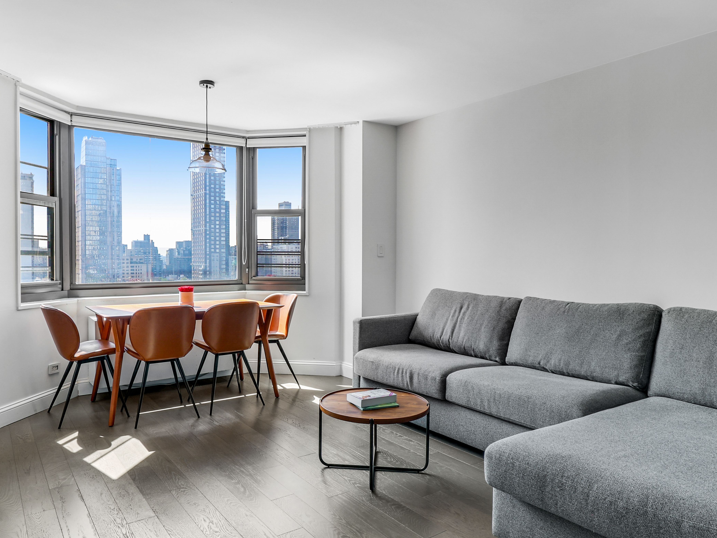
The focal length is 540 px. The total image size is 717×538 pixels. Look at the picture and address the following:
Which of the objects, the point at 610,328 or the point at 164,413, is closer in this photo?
the point at 610,328

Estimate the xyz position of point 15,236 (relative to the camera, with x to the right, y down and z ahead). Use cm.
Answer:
(-254, -24, 383)

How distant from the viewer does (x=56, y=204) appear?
4.41 meters

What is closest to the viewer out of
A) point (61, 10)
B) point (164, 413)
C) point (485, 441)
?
point (61, 10)

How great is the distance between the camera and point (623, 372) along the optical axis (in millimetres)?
3192

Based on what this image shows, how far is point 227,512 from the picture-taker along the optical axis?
251 centimetres

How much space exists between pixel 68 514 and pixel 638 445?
250 cm

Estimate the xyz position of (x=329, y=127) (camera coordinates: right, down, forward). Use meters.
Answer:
(-0.30, -1.38, 5.36)

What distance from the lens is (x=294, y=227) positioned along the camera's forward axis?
18.5 feet

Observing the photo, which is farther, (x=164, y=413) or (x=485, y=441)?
(x=164, y=413)

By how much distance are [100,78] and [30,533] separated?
3016 millimetres

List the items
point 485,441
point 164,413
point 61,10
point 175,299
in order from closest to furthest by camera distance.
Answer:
point 61,10 < point 485,441 < point 164,413 < point 175,299

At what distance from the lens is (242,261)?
5654mm

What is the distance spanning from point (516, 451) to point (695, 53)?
261 centimetres

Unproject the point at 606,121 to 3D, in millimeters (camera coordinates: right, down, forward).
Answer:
(1615, -968, 3748)

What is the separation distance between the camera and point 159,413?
4.06m

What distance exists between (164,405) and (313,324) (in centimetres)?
170

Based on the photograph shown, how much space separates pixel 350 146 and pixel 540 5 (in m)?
2.65

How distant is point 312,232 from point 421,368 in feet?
7.27

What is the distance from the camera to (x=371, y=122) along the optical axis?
524 centimetres

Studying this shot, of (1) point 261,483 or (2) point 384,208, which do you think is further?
(2) point 384,208

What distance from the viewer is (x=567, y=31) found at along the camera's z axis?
3.20 meters

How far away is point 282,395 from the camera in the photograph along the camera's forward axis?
465cm
